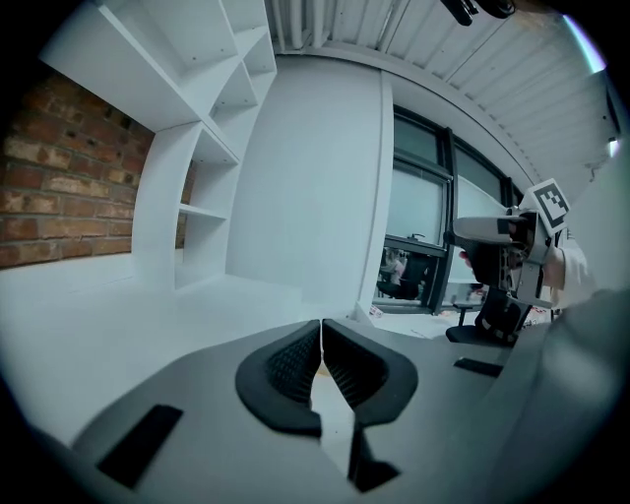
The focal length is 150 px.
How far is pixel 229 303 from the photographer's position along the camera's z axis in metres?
0.37

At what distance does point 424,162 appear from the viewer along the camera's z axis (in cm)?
114.3

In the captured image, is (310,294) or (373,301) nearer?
(310,294)

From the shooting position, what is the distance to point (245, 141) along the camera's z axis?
544mm

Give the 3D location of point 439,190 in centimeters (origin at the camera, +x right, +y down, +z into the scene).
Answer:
(132.7, -64.7, 127.0)

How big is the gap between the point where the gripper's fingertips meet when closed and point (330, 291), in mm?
846

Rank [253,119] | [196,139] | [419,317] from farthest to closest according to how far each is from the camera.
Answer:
1. [419,317]
2. [253,119]
3. [196,139]

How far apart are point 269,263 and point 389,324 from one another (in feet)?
3.46

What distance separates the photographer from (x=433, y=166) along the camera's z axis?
115.2 cm

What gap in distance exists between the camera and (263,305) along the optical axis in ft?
1.35

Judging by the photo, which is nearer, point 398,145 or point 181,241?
point 181,241

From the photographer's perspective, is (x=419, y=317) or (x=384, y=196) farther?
(x=419, y=317)

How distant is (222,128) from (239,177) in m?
0.33

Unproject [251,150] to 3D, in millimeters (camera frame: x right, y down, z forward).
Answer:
(-415, -643, 804)

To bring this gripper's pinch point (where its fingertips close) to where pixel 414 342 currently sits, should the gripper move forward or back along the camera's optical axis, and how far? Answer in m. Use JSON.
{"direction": "back", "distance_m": 0.045}

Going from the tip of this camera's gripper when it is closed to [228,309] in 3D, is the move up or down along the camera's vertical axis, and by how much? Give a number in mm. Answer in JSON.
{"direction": "down", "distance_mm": 102}

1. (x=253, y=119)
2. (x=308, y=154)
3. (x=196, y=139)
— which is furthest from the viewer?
(x=308, y=154)

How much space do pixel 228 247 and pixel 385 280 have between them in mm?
1412

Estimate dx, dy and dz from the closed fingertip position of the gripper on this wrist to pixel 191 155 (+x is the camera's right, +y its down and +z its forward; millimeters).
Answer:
(-353, -317, 186)

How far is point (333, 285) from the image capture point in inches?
36.38

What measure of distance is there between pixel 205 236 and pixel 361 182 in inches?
36.36

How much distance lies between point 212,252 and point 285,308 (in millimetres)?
424

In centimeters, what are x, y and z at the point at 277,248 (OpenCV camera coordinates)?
(-23.4, -1.1, 86.8)

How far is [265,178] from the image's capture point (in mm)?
827

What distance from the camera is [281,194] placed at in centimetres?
84.4

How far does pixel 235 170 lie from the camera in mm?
545

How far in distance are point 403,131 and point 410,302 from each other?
1912 mm
